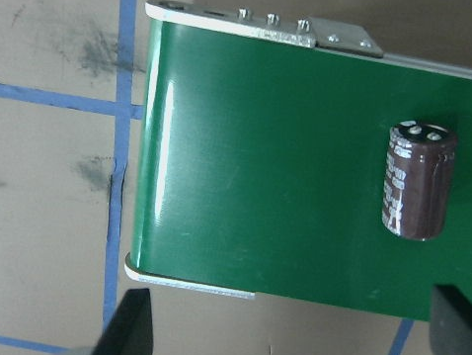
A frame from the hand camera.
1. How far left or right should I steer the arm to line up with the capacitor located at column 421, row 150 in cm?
6.5cm to the right
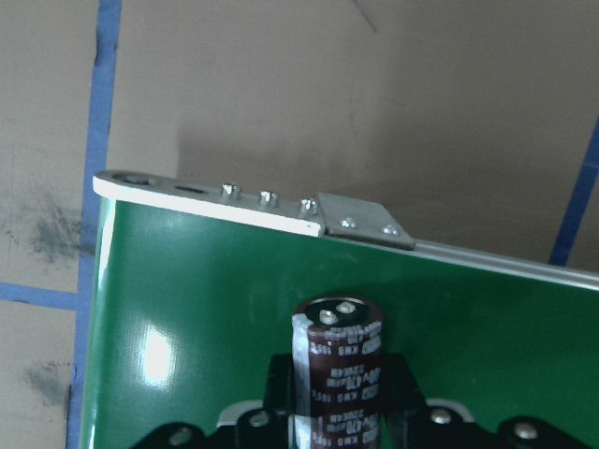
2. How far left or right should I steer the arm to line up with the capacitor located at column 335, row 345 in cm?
0.2cm to the left
